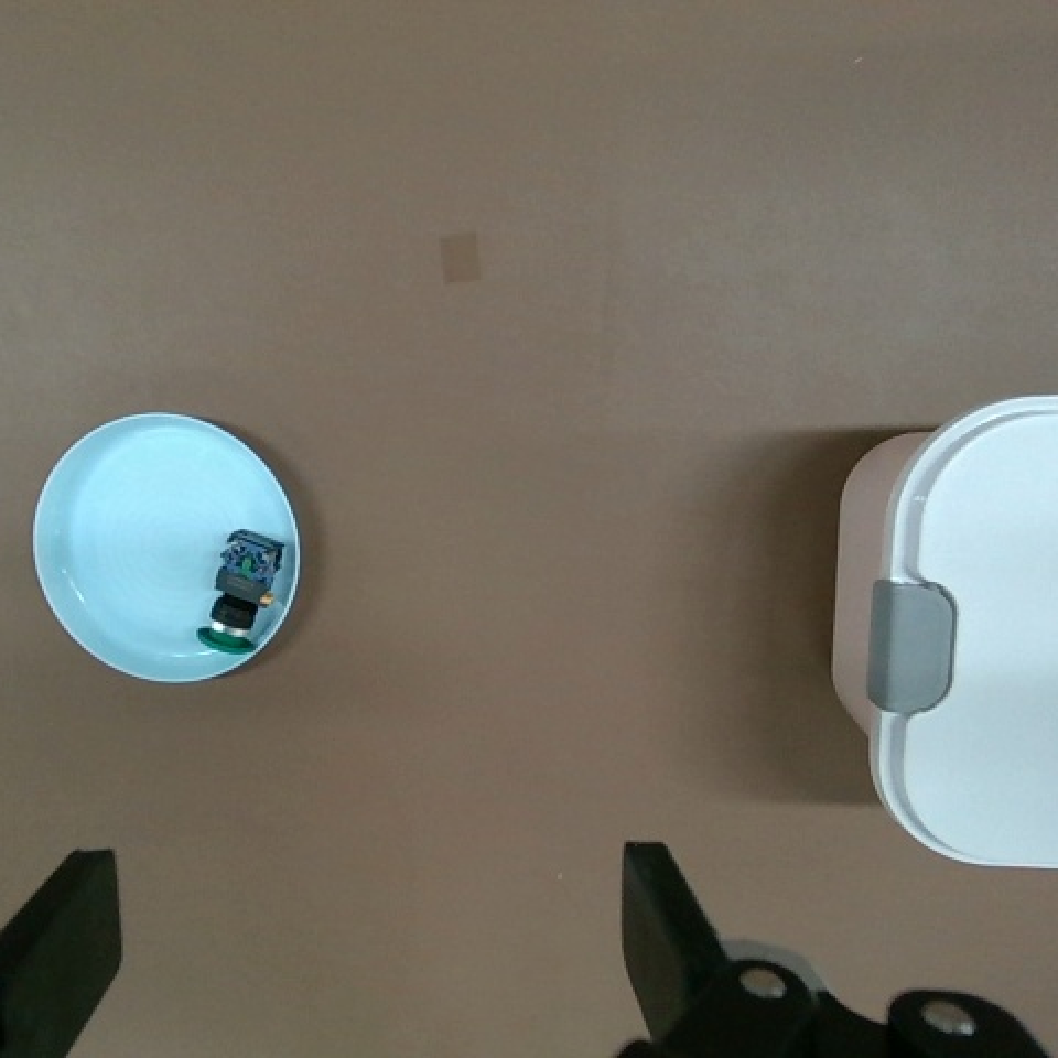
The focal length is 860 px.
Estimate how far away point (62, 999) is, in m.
0.13
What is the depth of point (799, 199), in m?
0.52
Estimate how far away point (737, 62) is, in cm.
51.3
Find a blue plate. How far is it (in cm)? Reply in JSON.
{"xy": [126, 554], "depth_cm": 59.3}
